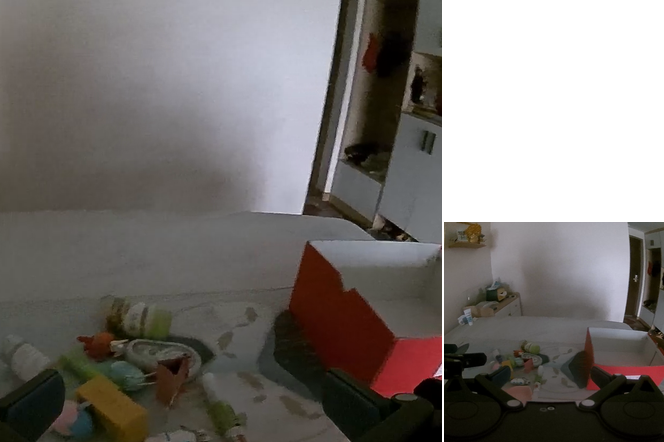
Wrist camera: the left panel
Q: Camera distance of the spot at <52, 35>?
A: 112.2 cm.
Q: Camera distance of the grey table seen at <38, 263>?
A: 56.3 cm.
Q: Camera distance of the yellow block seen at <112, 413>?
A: 30.2 cm.
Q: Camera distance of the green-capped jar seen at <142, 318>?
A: 42.8 cm.
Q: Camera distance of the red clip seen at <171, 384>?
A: 34.6 cm.
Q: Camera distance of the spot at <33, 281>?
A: 52.0 cm.
